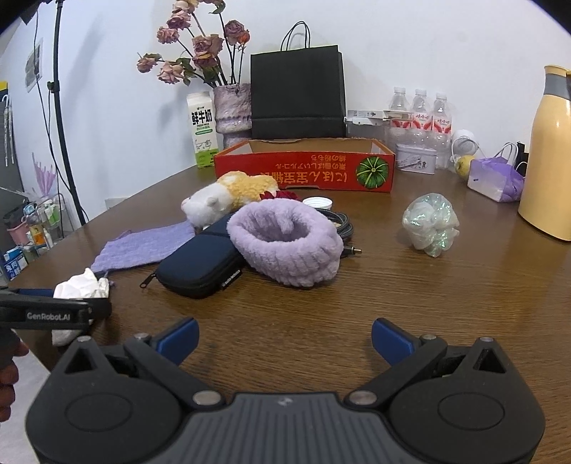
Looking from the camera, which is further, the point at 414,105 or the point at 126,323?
the point at 414,105

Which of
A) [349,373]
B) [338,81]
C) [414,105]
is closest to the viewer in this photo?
[349,373]

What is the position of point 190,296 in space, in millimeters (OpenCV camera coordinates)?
(-84, 34, 222)

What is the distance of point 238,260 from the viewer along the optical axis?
0.245 m

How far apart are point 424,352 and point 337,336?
110 millimetres

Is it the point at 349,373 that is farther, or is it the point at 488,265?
the point at 488,265

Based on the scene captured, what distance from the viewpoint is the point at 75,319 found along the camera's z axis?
153 millimetres

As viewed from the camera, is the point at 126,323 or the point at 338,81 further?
the point at 338,81

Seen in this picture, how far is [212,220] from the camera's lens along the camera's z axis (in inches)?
13.02

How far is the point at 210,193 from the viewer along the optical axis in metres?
0.330

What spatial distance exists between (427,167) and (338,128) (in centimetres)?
24.5

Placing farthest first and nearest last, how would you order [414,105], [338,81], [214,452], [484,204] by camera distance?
[414,105] → [338,81] → [484,204] → [214,452]

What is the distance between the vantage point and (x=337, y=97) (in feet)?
1.864

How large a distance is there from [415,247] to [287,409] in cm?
26.2

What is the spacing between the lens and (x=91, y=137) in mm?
990

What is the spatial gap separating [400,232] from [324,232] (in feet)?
0.548

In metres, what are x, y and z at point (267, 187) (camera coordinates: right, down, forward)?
(-0.025, -0.093, 0.345)

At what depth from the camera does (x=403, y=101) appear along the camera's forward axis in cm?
59.0

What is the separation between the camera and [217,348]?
177mm

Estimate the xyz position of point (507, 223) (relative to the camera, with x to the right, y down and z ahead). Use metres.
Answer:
(0.371, -0.058, 0.328)

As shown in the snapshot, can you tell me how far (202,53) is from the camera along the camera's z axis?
19.72 inches

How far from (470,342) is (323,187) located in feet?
1.178

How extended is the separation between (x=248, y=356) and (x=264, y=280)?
0.086 meters
